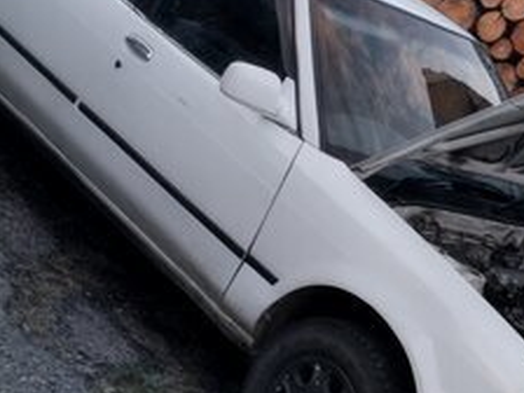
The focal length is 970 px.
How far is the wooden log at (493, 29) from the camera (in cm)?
748.0
